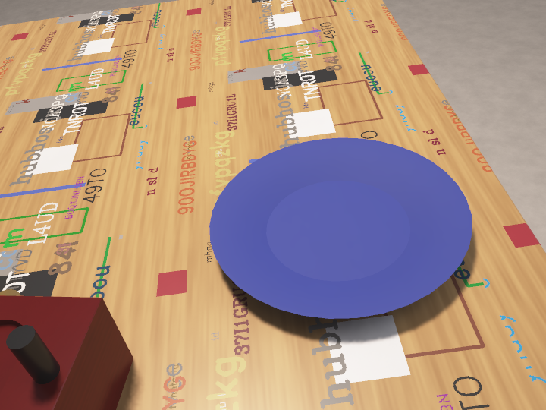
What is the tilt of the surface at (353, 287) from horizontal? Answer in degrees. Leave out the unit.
23
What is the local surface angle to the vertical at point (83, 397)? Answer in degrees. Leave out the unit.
0
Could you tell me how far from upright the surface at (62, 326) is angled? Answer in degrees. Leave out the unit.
90
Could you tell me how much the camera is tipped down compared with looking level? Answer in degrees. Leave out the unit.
41
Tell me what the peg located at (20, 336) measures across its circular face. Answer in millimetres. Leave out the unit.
13
